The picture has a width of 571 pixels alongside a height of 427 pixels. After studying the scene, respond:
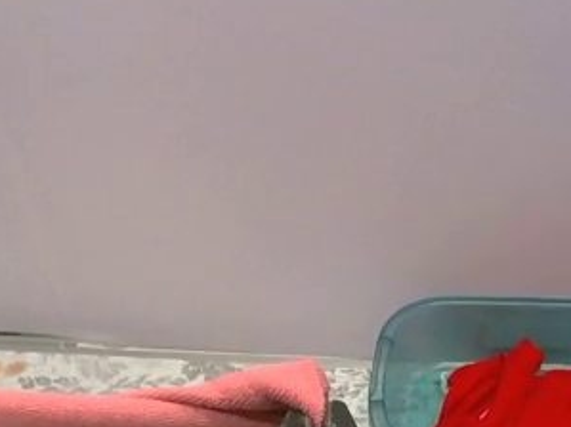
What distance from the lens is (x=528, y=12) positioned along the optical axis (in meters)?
0.699

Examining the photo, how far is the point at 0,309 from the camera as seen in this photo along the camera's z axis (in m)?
1.048

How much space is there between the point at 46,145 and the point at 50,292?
0.224 meters

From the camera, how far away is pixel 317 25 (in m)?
0.749

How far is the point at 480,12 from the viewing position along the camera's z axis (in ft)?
2.328

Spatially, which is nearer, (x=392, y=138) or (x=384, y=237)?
(x=392, y=138)

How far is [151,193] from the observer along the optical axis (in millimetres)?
892

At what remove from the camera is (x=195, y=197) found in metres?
0.883

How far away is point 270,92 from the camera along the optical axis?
0.795 m

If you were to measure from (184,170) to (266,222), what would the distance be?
0.109m

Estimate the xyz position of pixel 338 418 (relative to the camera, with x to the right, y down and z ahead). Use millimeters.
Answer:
(9, 36, 128)

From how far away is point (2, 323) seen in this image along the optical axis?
1062 mm

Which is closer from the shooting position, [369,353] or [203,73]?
[203,73]

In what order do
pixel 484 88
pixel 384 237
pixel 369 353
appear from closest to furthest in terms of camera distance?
pixel 484 88 < pixel 384 237 < pixel 369 353

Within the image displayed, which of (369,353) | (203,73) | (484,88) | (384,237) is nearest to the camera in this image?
(484,88)

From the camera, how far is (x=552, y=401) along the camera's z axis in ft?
2.551

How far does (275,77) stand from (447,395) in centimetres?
39.3

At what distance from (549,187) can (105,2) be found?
1.595 ft

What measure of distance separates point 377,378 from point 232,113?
0.324 meters

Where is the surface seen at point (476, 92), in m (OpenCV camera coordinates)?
(0.188, -0.117, 0.749)

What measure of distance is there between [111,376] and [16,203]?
244 millimetres

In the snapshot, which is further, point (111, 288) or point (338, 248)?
point (111, 288)

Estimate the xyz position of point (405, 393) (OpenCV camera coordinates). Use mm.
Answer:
(139, 207, 839)
